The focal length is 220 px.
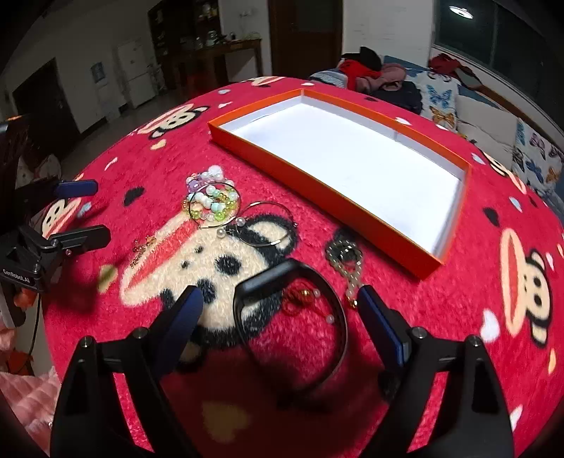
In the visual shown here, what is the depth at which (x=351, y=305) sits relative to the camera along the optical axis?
135 mm

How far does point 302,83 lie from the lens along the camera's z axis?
0.454 meters

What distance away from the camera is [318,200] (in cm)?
18.1

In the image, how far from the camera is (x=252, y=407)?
95mm

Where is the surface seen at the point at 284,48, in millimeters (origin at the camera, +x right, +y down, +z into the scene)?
(22, -2041, 1791)

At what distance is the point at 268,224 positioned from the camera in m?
0.179

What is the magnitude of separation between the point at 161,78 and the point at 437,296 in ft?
16.713

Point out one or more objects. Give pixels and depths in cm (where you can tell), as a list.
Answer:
- pale bead chain (347, 262)
- black band (292, 316)
- red charm (297, 299): 13.6 cm

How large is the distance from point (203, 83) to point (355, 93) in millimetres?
2570

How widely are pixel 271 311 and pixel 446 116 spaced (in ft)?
5.545

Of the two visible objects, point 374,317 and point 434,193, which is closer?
point 374,317

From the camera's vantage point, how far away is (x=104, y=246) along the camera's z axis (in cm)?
12.7

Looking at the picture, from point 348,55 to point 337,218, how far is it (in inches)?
61.50

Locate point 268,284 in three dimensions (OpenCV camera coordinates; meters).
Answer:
(-0.008, 0.033, 0.126)

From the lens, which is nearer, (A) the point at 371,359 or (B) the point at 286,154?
(A) the point at 371,359

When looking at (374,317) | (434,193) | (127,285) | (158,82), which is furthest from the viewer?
(158,82)

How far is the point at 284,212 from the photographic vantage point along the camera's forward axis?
0.611 ft

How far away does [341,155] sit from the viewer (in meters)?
0.235
